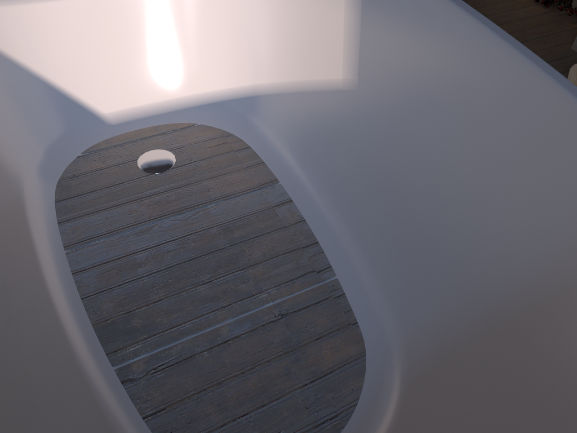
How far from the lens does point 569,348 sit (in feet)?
2.44

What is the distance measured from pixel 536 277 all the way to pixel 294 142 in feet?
2.97

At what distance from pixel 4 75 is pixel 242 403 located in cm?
118

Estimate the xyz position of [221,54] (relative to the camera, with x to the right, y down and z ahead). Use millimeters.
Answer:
(-231, -560, 1729)

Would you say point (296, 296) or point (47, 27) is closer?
point (296, 296)

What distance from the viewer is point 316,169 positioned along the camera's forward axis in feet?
4.94

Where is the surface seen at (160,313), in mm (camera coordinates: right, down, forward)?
(-317, 241, 1236)

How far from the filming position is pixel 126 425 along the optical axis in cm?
104

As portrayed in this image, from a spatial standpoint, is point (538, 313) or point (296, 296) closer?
point (538, 313)

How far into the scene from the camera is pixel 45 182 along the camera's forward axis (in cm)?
151

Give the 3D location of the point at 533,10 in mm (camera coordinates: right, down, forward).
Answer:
(1249, -1048, 2543)

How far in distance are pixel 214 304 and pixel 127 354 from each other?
9.2 inches

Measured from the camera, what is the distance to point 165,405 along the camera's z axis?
3.55 feet

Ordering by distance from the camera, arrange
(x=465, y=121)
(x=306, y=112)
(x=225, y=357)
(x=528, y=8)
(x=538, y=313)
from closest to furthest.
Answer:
(x=538, y=313) < (x=465, y=121) < (x=225, y=357) < (x=306, y=112) < (x=528, y=8)

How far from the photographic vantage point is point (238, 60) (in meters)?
1.71

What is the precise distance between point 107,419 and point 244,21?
1253 mm

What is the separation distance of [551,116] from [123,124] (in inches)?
53.4

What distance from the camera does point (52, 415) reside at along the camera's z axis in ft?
2.85

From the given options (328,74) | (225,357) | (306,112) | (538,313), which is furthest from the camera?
(306,112)

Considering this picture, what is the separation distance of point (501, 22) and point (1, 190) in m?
2.28

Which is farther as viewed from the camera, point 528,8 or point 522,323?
point 528,8

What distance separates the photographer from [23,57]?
153cm

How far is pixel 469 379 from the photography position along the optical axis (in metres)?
0.93
